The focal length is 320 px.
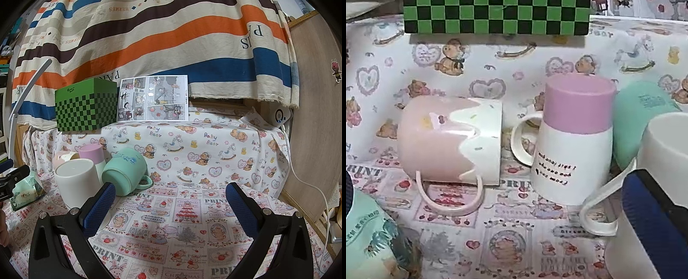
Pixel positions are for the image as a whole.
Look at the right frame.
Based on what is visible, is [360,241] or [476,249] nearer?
[360,241]

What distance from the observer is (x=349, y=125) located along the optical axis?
327mm

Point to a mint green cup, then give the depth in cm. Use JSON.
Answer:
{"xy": [640, 118], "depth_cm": 28.8}

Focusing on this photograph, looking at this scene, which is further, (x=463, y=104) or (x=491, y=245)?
(x=463, y=104)

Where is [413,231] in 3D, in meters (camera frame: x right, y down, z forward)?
(-0.083, 0.079, 0.250)

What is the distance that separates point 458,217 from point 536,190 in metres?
0.081

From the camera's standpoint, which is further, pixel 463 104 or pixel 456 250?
pixel 463 104

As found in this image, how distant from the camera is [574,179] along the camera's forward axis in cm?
28.3

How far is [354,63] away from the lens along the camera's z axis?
309 millimetres

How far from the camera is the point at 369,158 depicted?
33.8 cm

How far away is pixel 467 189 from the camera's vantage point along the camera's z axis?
0.991 ft

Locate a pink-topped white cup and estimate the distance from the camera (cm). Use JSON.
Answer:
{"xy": [575, 141], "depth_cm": 27.1}

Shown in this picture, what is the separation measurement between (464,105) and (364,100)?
0.122 meters

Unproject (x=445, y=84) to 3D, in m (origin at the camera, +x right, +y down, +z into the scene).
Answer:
(-0.073, -0.055, 0.315)

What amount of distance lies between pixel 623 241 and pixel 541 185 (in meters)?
0.113

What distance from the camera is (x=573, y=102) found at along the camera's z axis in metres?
0.258

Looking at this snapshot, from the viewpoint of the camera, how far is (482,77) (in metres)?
0.312

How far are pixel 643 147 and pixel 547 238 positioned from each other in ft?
0.376

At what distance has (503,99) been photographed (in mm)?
327

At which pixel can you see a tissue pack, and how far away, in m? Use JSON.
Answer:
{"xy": [351, 277], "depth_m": 0.158}
